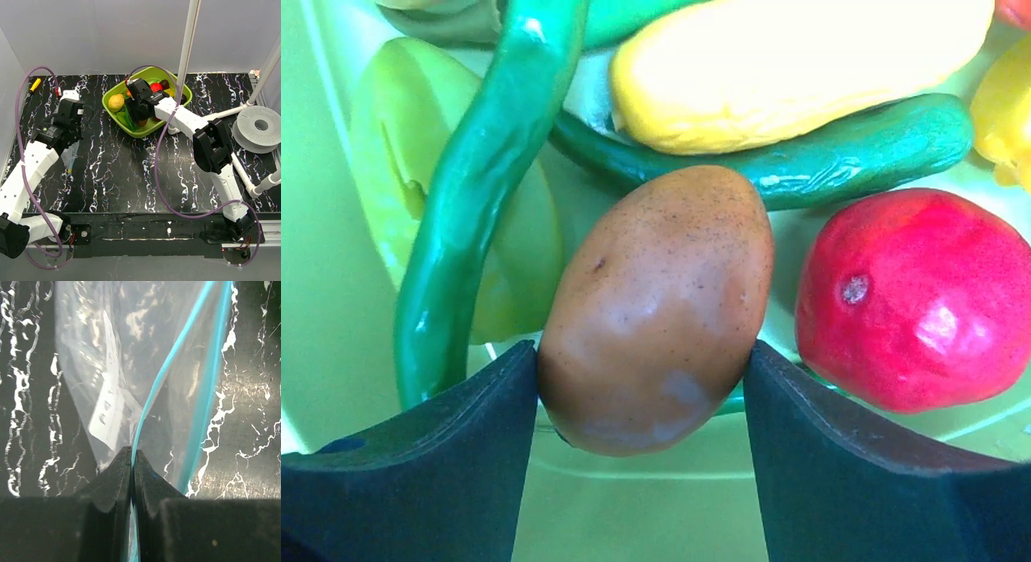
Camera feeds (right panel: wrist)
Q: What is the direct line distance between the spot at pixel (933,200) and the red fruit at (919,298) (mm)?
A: 35 millimetres
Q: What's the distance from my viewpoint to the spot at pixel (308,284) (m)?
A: 0.140 metres
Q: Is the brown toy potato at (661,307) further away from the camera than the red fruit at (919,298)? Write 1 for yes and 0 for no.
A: 0
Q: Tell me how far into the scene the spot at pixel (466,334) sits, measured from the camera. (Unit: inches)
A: 5.3 inches
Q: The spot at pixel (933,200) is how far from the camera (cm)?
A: 15.5 centimetres
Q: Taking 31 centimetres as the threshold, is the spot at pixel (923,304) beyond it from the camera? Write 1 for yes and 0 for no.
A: 0
